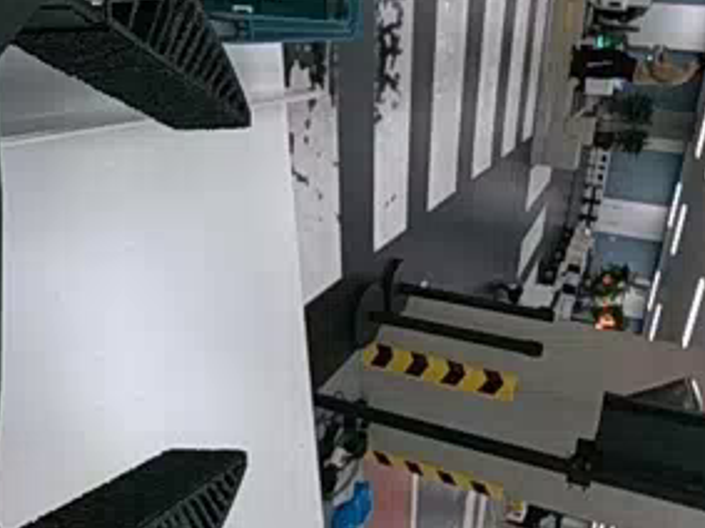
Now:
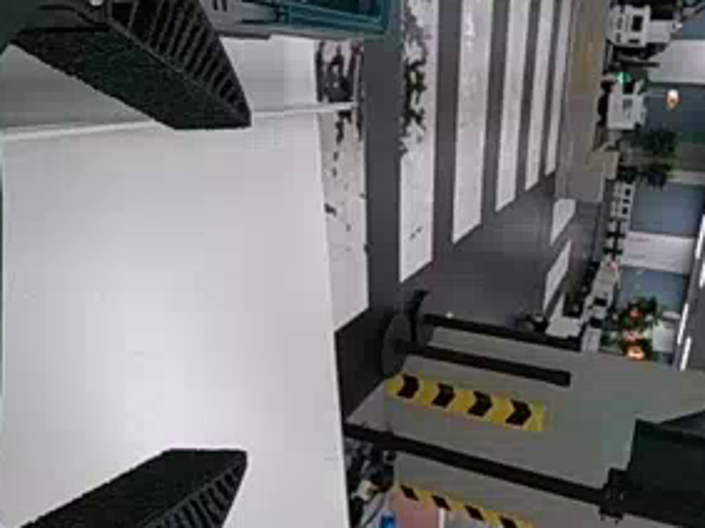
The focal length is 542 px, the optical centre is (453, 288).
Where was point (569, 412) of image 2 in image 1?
[540, 381]
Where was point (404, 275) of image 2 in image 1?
[378, 244]
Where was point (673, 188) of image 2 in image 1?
[649, 155]
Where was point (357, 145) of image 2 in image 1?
[329, 111]
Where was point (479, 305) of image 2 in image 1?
[453, 273]
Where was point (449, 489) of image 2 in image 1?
[421, 457]
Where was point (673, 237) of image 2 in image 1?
[647, 205]
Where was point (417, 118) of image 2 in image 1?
[392, 83]
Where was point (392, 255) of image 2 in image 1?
[366, 224]
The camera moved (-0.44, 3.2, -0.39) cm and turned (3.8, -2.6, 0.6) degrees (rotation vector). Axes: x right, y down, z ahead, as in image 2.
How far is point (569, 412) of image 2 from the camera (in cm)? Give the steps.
In image 1: (540, 381)
Lens distortion: small
With the camera's turn undone = (540, 381) rotated by (-3.8, 2.6, -0.6) degrees = (568, 418)
Parallax in y = 418 - 412 = 6 px, too small to triangulate
Estimated depth ≈ 253.7 cm
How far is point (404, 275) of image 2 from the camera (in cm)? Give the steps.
In image 1: (378, 244)
Lens distortion: small
With the camera's turn undone = (378, 244) rotated by (-3.8, 2.6, -0.6) degrees = (403, 281)
Parallax in y = 281 - 275 = 6 px, too small to triangulate
Estimated depth ≈ 274.5 cm
